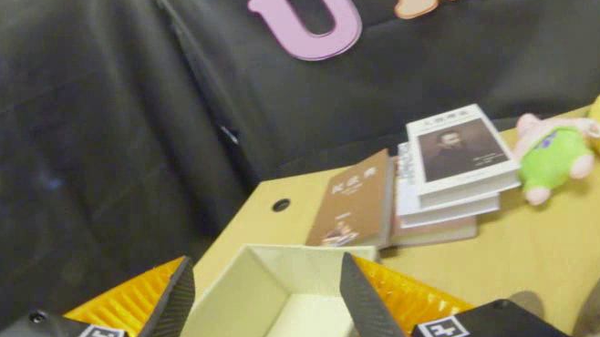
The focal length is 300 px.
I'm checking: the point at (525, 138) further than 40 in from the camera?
no
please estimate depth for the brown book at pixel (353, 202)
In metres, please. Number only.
0.573
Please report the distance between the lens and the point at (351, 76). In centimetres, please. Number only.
83.8
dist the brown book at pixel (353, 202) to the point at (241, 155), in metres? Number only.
0.632
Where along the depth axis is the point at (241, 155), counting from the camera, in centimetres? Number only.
110.0
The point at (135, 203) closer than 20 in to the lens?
no
